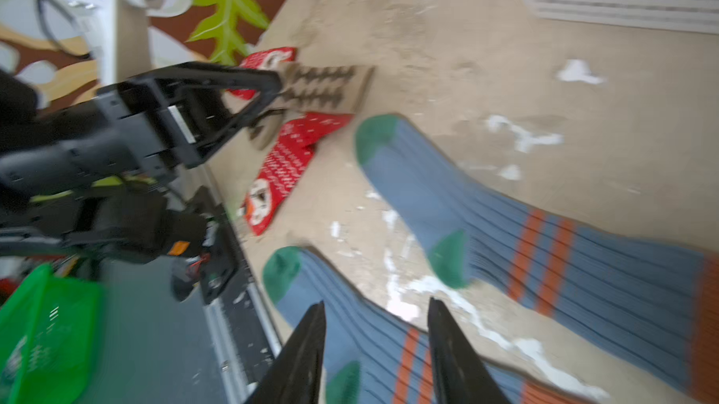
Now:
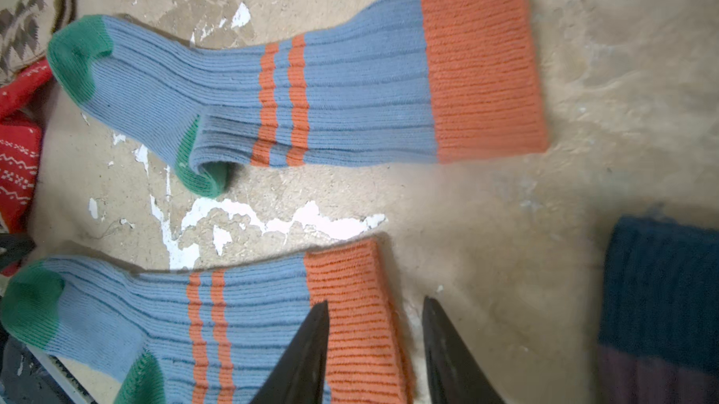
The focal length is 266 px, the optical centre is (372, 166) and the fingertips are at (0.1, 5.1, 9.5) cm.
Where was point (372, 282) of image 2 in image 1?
out of view
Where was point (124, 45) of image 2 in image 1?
[405, 142]
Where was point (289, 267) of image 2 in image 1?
[506, 380]
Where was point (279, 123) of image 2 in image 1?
[531, 272]
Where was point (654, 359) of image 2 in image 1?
out of view
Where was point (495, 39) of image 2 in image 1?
out of view
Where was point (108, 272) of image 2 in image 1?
[339, 283]
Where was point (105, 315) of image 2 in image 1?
[326, 310]
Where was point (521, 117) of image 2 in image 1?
out of view
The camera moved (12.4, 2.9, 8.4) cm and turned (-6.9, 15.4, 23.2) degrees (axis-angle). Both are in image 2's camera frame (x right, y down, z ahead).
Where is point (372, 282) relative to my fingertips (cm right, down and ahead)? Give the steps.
In image 1: out of view, so can't triangulate
Depth by eye ≈ 12.0 cm
Right of the camera ≈ 0.0 cm
Down from the camera ≈ 4.9 cm
From the fingertips = (right, down, depth) - fingertips = (0.0, 4.9, 12.0) - (0.1, 5.1, 9.5) = (-0.1, -0.2, 2.5) cm
Between the fingers? no
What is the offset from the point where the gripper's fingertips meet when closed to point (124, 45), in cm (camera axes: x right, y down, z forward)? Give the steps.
In image 1: (405, 142)
Lens distortion: small
Corrected for the turn = (405, 142) rotated by (6.9, -15.4, -23.2) degrees = (316, 113)
Disparity in x = 316 - 124 = 192 px
Pixels from centre = 316 - 372 = -56 px
Depth = (focal length · move right - pixels from centre · move ahead) / disparity = (266 · 12.4 - (-56) · 8.4) / 192 = (3298.4 - (-470.4)) / 192 = 3768.8 / 192 = 19.6 cm
Right of the camera ≈ -18.4 cm
Down from the camera ≈ -8.4 cm
From the fingertips = (right, down, depth) - fingertips = (-18.4, -8.4, 19.6) - (0.1, 5.1, 9.5) = (-18.5, -13.5, 10.1) cm
Between the fingers? no
